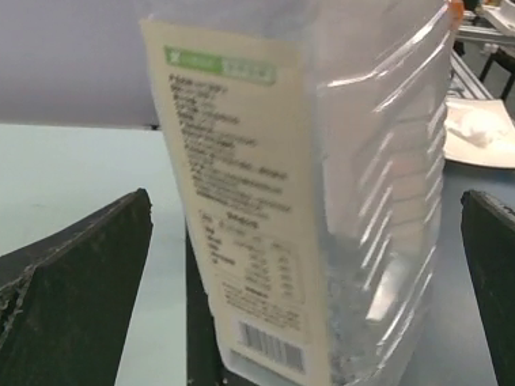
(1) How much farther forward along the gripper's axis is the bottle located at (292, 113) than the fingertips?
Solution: 0.3 inches
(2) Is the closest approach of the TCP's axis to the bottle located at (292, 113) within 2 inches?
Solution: Yep
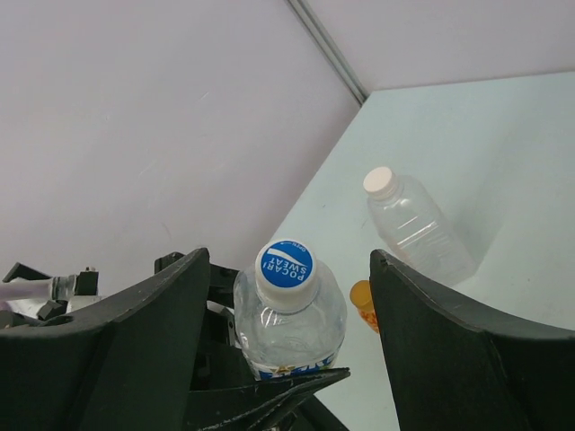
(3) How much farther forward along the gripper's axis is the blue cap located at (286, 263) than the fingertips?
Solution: 0.6 inches
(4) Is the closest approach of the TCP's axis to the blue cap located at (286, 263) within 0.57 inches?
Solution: Nope
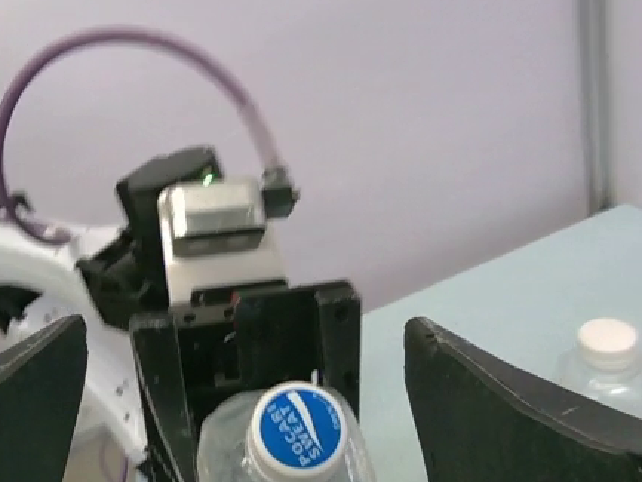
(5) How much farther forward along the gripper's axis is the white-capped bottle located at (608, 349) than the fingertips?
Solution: 5.1 inches
